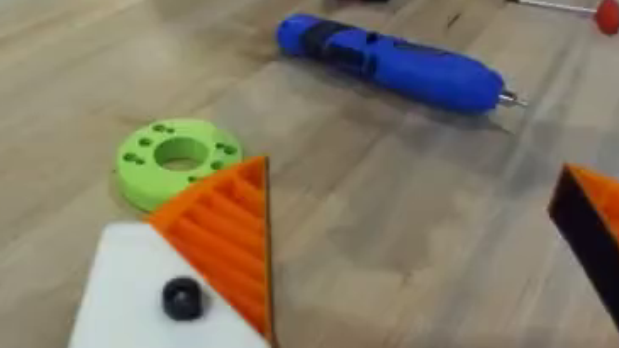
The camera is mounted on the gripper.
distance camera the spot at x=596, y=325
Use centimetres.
I'd estimate 37.1 cm.

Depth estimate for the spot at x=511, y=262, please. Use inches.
About 15.9 in.

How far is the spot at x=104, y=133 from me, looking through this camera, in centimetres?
Roughly 46.4 cm.

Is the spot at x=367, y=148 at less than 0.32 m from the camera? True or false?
False

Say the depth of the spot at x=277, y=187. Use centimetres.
Depth: 43.6 cm.

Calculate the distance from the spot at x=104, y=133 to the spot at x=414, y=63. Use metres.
Around 0.258 m, point to point.

